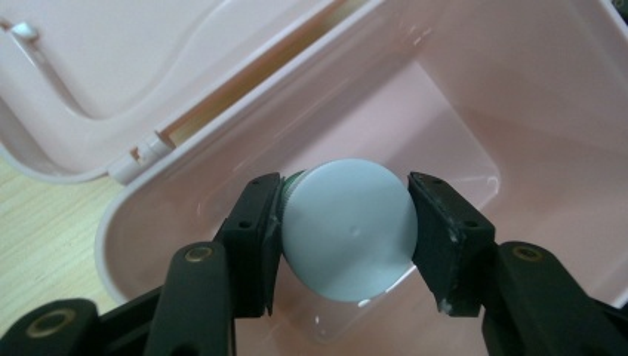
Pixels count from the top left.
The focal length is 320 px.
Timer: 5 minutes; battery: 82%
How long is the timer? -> 5 minutes
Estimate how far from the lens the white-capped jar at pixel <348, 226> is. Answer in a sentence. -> From the viewpoint of this photo, the white-capped jar at pixel <348, 226> is 7.7 cm away.
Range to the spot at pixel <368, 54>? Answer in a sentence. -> The spot at pixel <368, 54> appears at a camera distance of 24.3 cm.
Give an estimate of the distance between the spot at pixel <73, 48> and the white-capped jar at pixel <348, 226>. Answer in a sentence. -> The distance separating the spot at pixel <73, 48> and the white-capped jar at pixel <348, 226> is roughly 14.3 cm.
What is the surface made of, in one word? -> Wood
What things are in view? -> Open pink box, round white-topped object, black gripper
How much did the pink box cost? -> Can't tell from the photo
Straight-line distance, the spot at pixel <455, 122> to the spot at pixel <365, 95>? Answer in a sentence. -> Taking depth into account, the spot at pixel <455, 122> and the spot at pixel <365, 95> are 7.6 cm apart.
